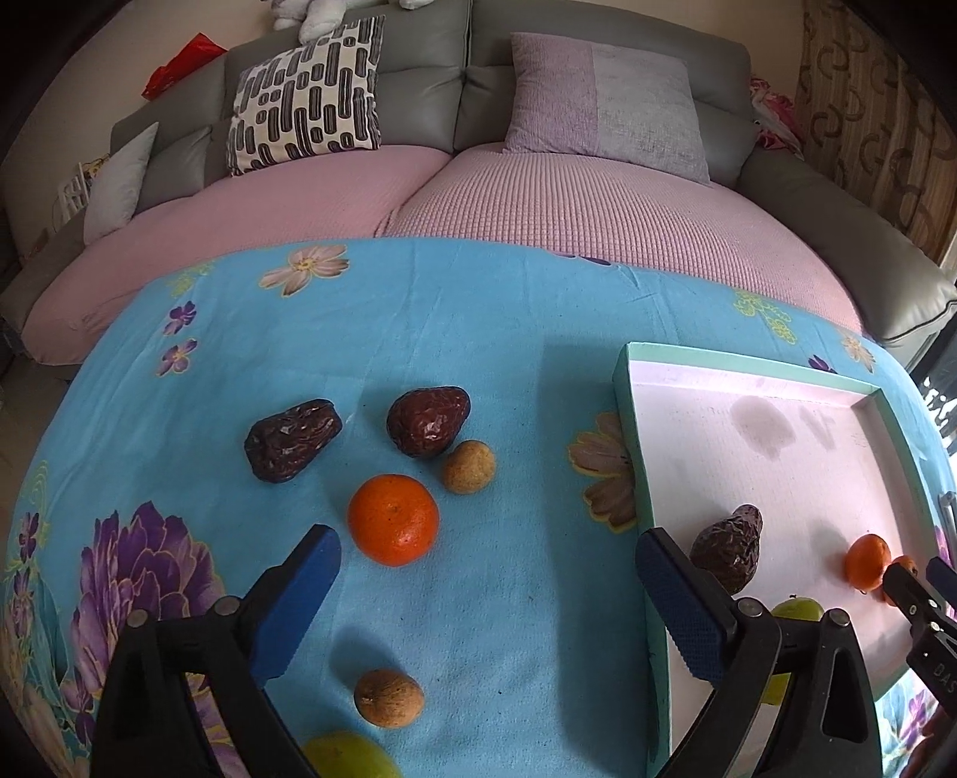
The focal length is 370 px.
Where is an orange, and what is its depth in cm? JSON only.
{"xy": [393, 514], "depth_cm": 13.4}
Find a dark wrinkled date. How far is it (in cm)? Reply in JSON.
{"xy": [284, 441], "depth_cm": 15.7}
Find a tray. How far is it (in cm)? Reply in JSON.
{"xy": [719, 430], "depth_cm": 18.7}
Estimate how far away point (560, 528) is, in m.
0.16
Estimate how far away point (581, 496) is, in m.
0.17
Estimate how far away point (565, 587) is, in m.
0.14
